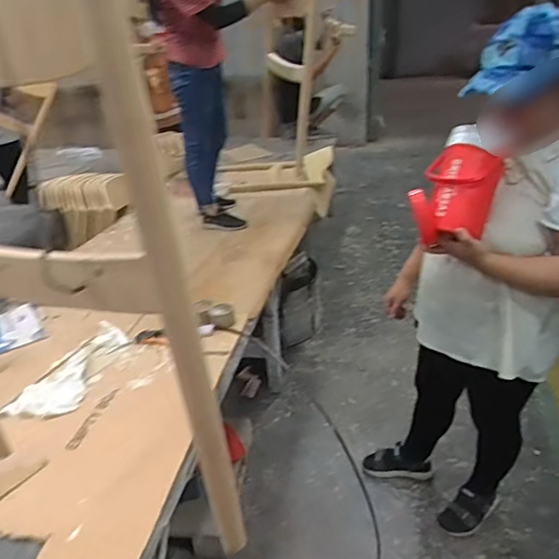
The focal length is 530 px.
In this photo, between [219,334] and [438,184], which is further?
[219,334]

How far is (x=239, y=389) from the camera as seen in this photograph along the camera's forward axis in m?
2.403

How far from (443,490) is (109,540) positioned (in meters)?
1.242

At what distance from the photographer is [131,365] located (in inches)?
60.85

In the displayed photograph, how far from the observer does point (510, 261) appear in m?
1.158

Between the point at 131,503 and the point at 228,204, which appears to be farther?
the point at 228,204

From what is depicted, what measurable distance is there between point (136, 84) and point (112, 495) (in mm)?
988

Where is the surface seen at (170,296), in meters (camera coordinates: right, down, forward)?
(-0.108, 0.017, 0.527)

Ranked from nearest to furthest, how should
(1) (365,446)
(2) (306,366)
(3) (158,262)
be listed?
(3) (158,262), (1) (365,446), (2) (306,366)

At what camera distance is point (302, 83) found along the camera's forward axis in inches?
80.27

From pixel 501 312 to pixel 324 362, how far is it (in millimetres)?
1429

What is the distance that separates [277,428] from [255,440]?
133 millimetres

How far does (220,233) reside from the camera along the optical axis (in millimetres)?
2605

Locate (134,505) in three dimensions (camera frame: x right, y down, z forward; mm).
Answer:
(-309, 482, 1125)

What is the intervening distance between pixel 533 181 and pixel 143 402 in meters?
1.075

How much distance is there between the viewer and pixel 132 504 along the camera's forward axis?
1129mm

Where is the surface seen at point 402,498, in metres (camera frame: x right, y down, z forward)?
(0.414, 0.735, 1.777)

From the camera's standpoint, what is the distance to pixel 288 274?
2.601 metres

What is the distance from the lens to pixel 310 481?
1897 millimetres

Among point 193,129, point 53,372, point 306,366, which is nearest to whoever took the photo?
point 53,372

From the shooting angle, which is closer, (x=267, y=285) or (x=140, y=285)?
(x=140, y=285)

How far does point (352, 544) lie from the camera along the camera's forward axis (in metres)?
1.657

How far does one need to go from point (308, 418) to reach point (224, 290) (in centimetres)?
64.4
